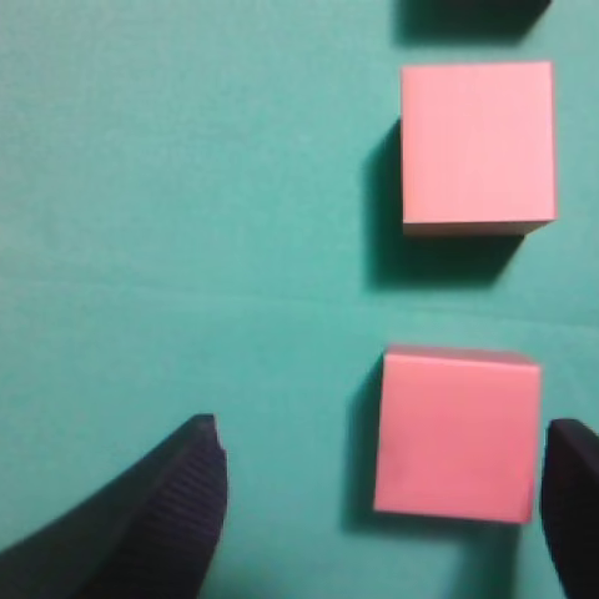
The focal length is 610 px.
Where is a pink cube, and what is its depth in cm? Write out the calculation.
Position in the image: (459, 408)
Endpoints: (381, 428), (537, 439)
Apparent size = √((537 - 381)² + (439 - 428)²) = 156 px
Real size ≈ 3.0 cm
Distance = focal length × real size / apparent size = 610 × 3.0 / 156 = 11.7 cm
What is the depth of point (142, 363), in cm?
15.3
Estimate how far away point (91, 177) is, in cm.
15.6
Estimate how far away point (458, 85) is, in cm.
12.1
